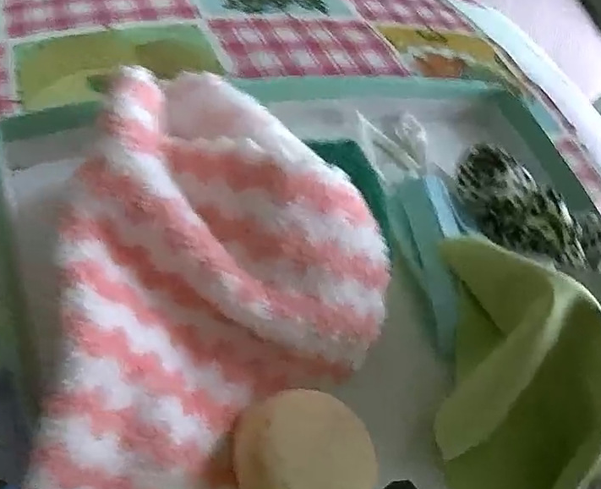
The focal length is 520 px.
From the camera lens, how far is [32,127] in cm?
19.2

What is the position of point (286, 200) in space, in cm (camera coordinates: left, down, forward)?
(0.4, -1.3, 15.5)

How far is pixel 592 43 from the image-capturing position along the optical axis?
0.717 m

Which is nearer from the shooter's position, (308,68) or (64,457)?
(64,457)

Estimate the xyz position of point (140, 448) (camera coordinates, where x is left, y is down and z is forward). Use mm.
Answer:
(43, 56, 129)

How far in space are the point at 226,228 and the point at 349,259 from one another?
40 mm

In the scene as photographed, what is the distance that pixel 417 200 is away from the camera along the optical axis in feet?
0.757

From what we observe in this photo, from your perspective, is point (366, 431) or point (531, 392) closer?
point (366, 431)

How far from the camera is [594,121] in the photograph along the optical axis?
16.05 inches

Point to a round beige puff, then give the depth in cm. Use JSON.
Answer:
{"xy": [303, 445], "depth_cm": 15.1}

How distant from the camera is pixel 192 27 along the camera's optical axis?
0.995 feet

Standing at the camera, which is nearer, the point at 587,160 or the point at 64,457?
the point at 64,457

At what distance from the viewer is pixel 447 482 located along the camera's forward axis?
0.596ft

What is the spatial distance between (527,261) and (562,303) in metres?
0.020

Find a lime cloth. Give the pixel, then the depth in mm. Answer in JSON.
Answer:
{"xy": [527, 360], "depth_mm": 167}

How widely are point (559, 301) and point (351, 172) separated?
97 millimetres

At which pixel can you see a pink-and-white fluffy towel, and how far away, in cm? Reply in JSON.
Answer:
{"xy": [198, 276], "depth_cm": 14.8}

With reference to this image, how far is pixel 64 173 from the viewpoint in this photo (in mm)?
209

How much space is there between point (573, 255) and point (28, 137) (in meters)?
0.247

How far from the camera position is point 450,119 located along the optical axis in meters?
0.307
